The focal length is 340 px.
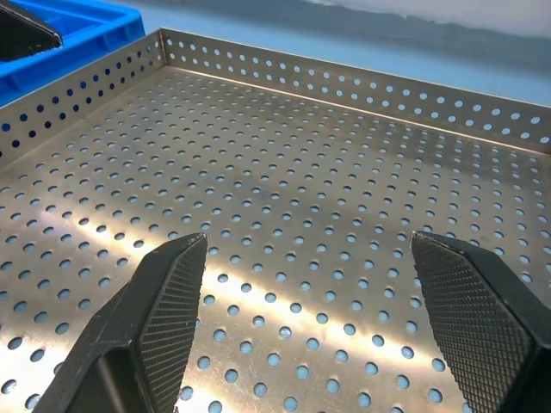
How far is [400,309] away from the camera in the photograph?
20.7 cm

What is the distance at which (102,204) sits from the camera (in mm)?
255

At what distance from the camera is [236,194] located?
0.268 metres

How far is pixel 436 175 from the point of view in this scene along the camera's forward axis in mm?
302

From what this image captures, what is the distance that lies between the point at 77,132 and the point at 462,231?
0.346 meters

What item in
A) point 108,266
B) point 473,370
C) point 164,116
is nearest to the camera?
point 473,370

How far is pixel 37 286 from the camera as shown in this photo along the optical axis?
0.205 meters

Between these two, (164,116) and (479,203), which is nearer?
(479,203)

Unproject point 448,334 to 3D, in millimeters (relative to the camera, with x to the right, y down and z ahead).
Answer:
(44, 32, 82)

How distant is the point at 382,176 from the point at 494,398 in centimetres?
24.5

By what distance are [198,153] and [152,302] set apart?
0.817 feet

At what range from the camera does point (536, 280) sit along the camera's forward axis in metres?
0.226

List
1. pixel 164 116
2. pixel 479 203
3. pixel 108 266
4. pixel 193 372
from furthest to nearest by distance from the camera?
1. pixel 164 116
2. pixel 479 203
3. pixel 108 266
4. pixel 193 372

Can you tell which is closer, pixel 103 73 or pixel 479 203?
pixel 479 203

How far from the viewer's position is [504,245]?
247 mm

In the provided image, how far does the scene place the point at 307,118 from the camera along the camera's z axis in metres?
0.353

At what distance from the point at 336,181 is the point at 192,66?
242 mm

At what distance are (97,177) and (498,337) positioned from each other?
283 mm

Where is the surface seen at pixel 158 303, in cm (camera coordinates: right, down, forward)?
(-2.1, 1.9, 6.6)

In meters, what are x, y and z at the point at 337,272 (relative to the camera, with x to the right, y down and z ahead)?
(0.045, 0.045, 0.225)

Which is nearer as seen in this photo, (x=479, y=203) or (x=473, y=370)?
(x=473, y=370)

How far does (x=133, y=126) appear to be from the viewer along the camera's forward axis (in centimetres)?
33.1

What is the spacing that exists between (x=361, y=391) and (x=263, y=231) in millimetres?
116
